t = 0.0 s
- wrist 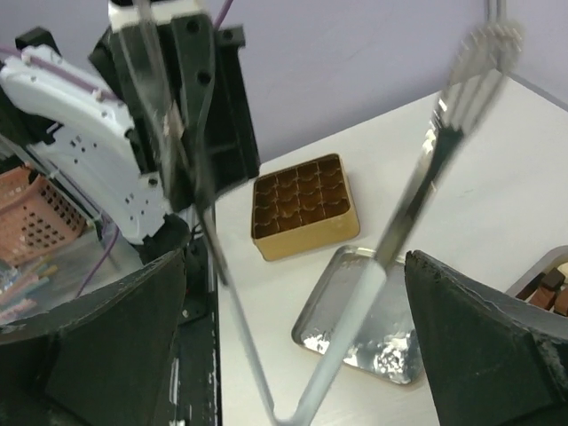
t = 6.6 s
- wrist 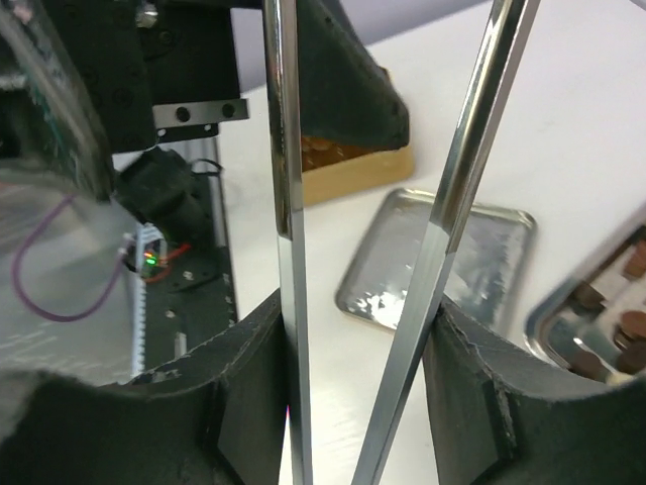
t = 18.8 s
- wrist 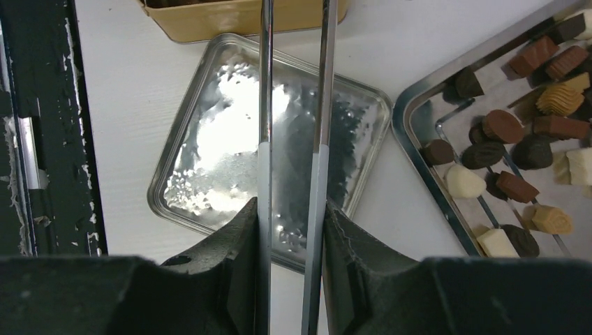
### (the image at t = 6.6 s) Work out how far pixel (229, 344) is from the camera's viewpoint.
About 9.5 cm from the camera.

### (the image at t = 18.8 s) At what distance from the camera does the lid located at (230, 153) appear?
It's about 28.6 cm away.

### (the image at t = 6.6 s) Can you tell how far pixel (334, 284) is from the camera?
Maybe 51.4 cm.

